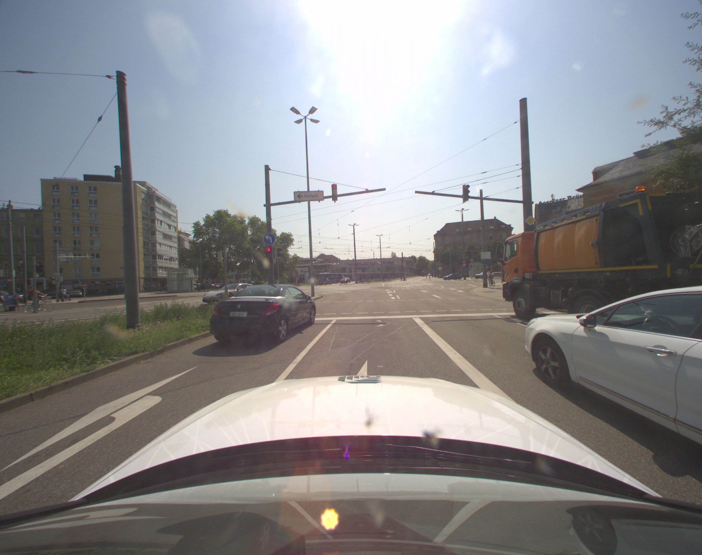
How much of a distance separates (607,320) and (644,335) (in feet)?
1.89

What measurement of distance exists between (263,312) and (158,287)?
238 ft

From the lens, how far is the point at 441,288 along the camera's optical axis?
1161 inches

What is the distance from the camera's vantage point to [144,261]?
5774 cm

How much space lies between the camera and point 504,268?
10.4m

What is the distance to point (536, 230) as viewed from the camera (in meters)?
8.29

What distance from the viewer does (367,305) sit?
47.2 feet

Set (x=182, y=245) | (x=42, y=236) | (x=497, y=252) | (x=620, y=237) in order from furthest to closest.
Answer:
(x=182, y=245) > (x=42, y=236) > (x=497, y=252) > (x=620, y=237)

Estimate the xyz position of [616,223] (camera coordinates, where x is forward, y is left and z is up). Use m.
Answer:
(5.76, -5.73, 1.12)

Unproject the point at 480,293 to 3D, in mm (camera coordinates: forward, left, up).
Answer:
(21727, -10307, -1402)

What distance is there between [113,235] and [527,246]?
71.8 metres

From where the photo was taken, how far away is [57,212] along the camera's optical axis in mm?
51630

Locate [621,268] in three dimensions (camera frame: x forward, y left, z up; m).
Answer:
(5.38, -5.44, 0.15)

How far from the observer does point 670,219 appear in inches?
224

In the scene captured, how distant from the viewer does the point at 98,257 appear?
5318cm

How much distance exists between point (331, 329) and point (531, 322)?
5031mm

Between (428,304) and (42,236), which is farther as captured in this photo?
(42,236)

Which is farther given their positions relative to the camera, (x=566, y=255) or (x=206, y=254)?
(x=206, y=254)

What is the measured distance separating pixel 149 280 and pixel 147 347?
225 ft

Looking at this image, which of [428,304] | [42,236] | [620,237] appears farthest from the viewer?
[42,236]

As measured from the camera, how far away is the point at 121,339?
5.25 m

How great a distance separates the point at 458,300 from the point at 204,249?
64.3 m

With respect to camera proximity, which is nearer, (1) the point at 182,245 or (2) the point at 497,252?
(2) the point at 497,252
